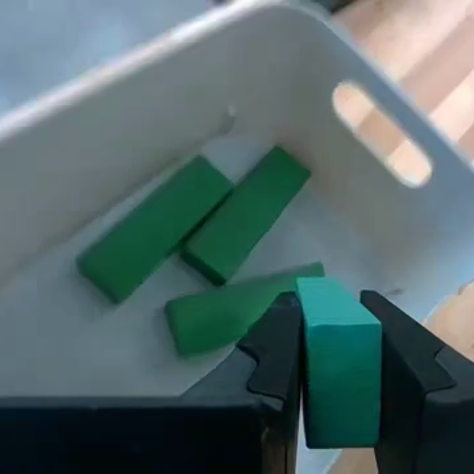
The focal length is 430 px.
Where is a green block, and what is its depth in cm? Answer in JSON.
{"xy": [133, 249], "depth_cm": 18.2}
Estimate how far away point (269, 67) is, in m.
0.19
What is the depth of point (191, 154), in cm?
21.8
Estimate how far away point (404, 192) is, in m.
0.20
